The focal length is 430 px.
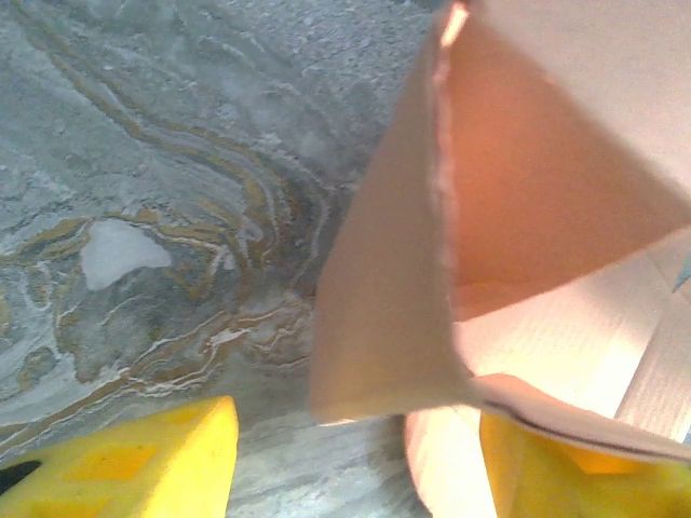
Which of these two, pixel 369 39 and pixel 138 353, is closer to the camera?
pixel 138 353

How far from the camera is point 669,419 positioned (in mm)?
209

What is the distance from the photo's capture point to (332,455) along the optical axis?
133 millimetres

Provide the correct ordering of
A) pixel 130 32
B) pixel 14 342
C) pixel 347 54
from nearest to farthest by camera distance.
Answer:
1. pixel 14 342
2. pixel 130 32
3. pixel 347 54

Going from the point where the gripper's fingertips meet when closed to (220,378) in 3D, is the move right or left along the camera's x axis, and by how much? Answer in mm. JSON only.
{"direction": "left", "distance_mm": 39}

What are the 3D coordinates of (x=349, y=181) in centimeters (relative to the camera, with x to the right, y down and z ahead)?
(-0.1, -2.7, 14.9)

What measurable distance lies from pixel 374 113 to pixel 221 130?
57mm

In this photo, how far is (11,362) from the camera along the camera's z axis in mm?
102

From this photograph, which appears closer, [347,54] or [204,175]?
[204,175]

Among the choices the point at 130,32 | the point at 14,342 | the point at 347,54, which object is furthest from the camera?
the point at 347,54

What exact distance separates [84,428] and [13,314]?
1.32 inches

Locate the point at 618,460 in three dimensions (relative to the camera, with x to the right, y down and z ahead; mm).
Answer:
(43, 32, 68)

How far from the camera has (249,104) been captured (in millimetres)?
137

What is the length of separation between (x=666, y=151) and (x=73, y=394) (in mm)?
130

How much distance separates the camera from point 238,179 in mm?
132

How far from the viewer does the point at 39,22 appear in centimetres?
11.4

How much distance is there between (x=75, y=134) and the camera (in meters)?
0.114

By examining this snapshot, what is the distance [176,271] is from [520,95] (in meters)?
0.102

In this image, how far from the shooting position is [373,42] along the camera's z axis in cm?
16.1

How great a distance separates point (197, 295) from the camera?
12.2 centimetres

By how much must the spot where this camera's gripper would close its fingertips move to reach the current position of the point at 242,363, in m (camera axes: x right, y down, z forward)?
(-0.033, -0.004, 0.032)

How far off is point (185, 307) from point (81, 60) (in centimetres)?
7.4

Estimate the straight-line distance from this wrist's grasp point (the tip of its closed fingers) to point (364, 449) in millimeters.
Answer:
53

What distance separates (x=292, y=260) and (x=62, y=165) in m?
0.068

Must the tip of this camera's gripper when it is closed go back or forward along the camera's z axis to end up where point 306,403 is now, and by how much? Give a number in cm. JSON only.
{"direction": "forward", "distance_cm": 3.9}

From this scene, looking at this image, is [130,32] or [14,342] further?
[130,32]

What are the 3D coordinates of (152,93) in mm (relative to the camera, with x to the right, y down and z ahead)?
(-58, -49, 124)
